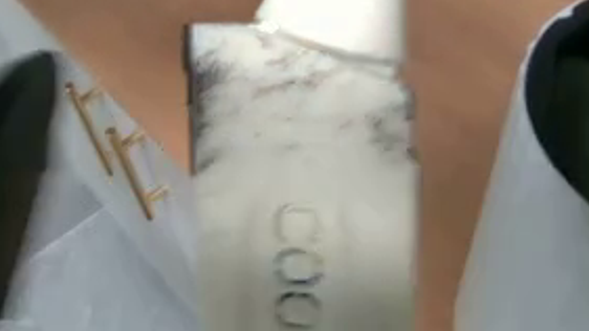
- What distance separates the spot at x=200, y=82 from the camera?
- about 5.3in
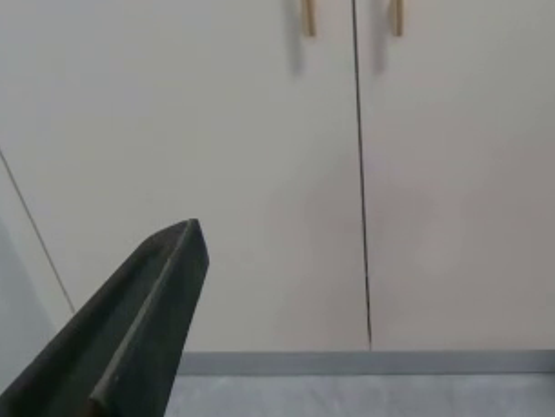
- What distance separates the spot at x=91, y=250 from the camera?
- about 31.4in
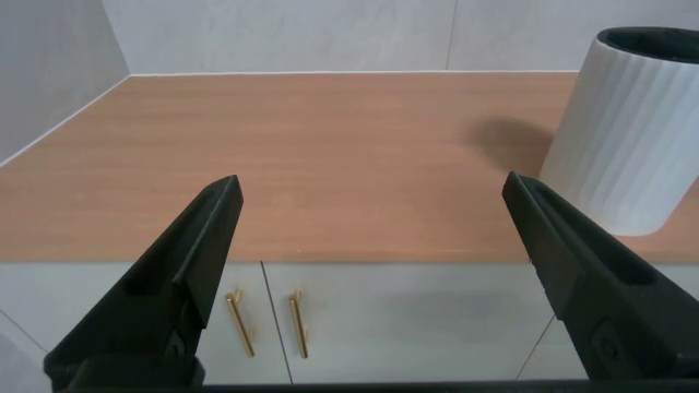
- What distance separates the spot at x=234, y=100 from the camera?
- about 29.4in
